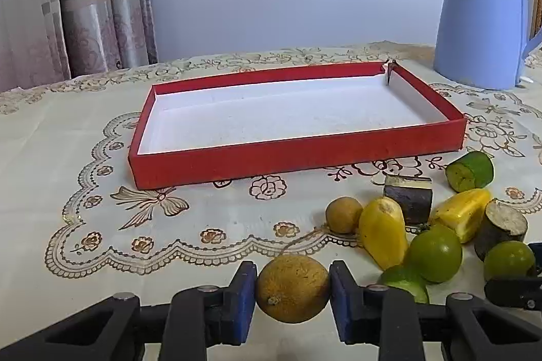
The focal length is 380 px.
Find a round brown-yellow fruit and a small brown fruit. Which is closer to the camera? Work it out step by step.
Round brown-yellow fruit: pixel (292, 289), depth: about 13.3 cm
Small brown fruit: pixel (344, 214), depth: about 25.9 cm
Comparison: 13.3 < 25.9
Closer to the camera: round brown-yellow fruit
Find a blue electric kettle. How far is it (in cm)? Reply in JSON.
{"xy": [488, 15], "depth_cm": 48.8}
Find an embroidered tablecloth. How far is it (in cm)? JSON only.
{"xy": [14, 197], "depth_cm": 30.5}
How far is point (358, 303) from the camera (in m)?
0.105
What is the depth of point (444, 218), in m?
0.251
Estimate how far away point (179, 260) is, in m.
0.246
